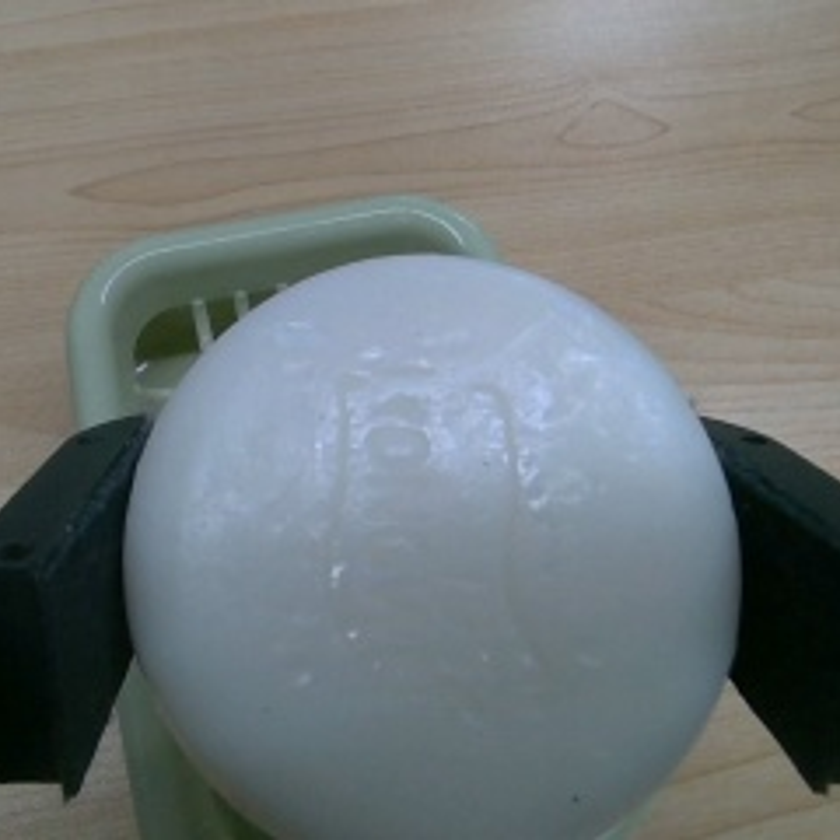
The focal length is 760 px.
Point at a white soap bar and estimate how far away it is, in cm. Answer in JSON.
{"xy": [435, 579], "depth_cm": 6.9}
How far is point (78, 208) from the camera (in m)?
0.18
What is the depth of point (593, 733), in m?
0.07
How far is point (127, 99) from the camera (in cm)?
19.6
